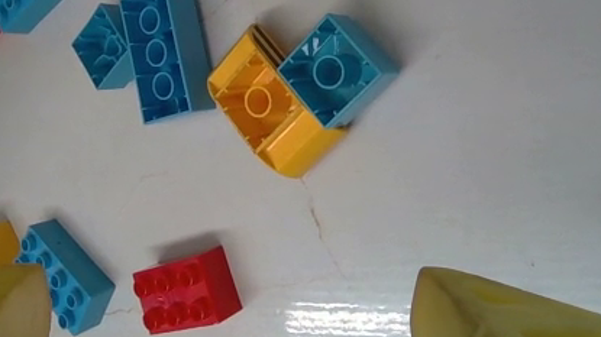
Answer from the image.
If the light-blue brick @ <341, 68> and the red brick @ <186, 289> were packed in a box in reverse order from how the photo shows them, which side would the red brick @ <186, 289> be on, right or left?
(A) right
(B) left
A

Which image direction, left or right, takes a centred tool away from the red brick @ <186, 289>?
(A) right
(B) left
A

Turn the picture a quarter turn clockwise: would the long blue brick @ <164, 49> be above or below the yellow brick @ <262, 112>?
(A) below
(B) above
B

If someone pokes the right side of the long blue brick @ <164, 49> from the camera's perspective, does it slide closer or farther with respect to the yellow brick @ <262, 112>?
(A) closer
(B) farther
B

